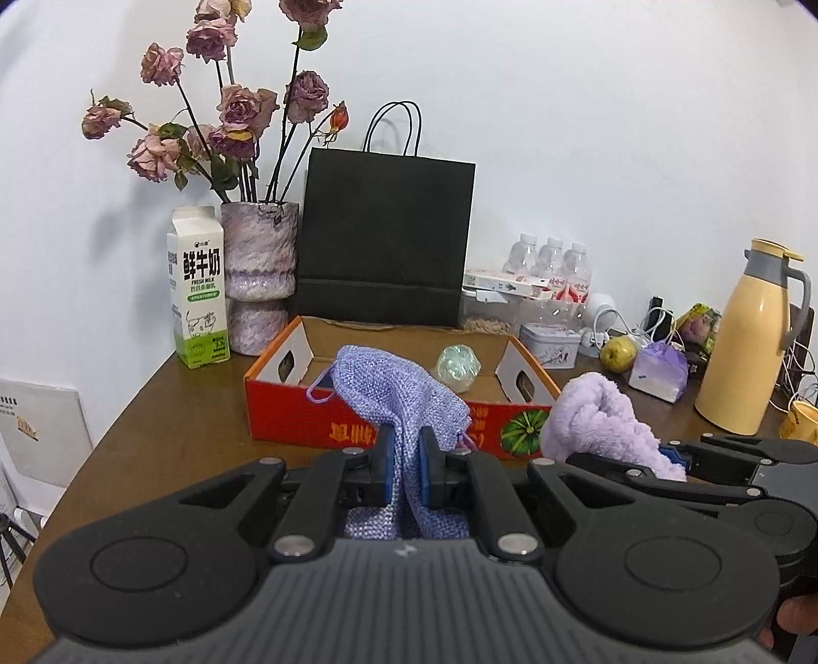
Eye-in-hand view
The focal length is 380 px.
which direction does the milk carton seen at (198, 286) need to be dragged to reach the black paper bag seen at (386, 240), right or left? right
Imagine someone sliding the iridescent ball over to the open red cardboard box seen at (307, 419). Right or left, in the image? left
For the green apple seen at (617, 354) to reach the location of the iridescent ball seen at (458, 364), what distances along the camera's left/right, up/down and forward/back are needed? left: 12.8 inches, then down: 0.2 inches, then back: 5.1 inches
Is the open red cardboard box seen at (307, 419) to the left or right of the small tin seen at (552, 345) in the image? left
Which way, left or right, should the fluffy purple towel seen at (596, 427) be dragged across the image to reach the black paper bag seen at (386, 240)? left
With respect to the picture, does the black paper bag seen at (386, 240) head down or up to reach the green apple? down
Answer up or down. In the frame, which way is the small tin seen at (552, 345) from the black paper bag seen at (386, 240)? down
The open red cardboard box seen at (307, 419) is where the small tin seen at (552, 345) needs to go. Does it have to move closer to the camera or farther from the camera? closer
